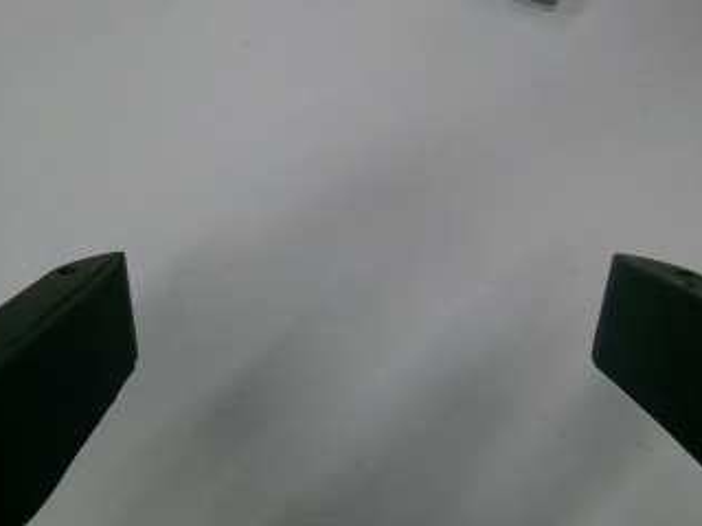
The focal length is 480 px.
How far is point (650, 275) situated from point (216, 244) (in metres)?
0.105

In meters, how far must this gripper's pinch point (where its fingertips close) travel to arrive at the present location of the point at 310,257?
0.028

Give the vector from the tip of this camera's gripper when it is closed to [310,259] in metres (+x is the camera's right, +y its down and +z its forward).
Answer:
(-0.016, -0.003, 0.023)

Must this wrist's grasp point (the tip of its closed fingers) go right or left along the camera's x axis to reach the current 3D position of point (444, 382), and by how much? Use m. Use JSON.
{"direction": "right", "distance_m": 0.019}

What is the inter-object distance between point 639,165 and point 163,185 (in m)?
0.145

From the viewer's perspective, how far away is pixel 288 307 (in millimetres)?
129

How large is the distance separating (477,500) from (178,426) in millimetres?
74

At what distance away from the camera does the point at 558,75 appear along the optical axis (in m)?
0.160

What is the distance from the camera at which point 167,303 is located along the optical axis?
0.129 m

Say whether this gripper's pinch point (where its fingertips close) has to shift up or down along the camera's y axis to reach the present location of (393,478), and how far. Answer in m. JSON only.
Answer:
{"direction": "down", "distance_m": 0.049}

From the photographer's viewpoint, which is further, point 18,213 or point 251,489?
point 18,213

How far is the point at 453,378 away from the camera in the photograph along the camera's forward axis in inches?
4.81

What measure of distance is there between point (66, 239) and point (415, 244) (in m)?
0.102

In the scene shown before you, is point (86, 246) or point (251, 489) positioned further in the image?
point (86, 246)

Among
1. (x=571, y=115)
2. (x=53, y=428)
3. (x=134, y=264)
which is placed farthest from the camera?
(x=571, y=115)

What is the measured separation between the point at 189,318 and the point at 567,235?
0.108 m

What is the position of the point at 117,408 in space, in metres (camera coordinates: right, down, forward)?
(-0.059, 0.037, 0.118)

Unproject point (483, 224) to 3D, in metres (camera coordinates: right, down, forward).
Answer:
(0.038, -0.011, 0.139)

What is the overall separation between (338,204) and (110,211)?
0.069m

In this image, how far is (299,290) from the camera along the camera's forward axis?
131 millimetres

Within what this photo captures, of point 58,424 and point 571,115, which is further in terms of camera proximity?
point 571,115

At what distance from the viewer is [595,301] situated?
5.13 inches

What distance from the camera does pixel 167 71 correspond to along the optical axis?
161 millimetres

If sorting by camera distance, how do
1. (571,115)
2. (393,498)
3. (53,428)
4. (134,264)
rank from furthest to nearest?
1. (571,115)
2. (134,264)
3. (393,498)
4. (53,428)

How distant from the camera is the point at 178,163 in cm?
14.7

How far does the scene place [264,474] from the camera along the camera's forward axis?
11.3cm

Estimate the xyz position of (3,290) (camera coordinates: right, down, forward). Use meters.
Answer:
(-0.099, 0.008, 0.130)
